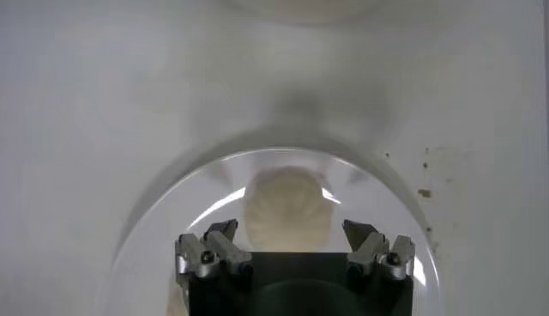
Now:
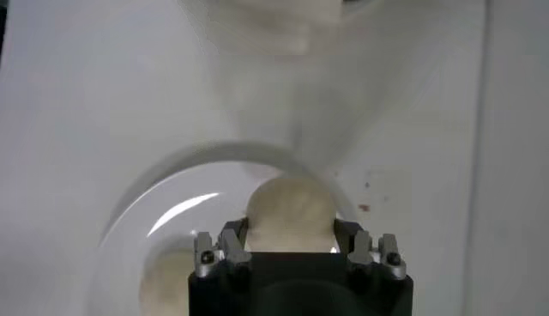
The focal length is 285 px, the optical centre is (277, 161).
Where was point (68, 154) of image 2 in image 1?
[66, 156]
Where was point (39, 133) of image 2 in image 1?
[31, 134]
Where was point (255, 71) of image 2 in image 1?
[280, 41]
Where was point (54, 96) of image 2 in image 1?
[45, 89]
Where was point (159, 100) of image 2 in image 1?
[170, 83]
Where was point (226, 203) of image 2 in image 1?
[261, 201]
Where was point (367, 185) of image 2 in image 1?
[425, 165]
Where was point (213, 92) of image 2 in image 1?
[232, 69]
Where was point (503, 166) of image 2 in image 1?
out of view
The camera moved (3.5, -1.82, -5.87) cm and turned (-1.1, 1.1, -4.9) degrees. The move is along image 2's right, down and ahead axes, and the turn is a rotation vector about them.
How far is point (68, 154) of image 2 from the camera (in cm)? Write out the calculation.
In image 1: (66, 156)
Lens distortion: small
Corrected for the turn = (66, 156) rotated by (1.1, -1.1, 4.9) degrees = (59, 132)
Disparity in y = 132 - 154 = -22 px
Pixels from centre = 132 - 161 = -29 px
Depth = (focal length · move down - pixels from centre · move ahead) / disparity = (285 · (-1.82) - (-29) · (-5.87)) / (-22) = (-518.7 - 170.23) / (-22) = -688.93 / (-22) = 31.3 cm
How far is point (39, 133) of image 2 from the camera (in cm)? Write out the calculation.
In image 1: (31, 134)
Lens distortion: small
Corrected for the turn = (31, 134) rotated by (1.1, -1.1, 4.9) degrees = (24, 106)
Disparity in y = 106 - 133 = -27 px
Pixels from centre = 106 - 161 = -55 px
Depth = (focal length · move down - pixels from centre · move ahead) / disparity = (285 · (-1.82) - (-55) · (-5.87)) / (-27) = (-518.7 - 322.85) / (-27) = -841.55 / (-27) = 31.2 cm
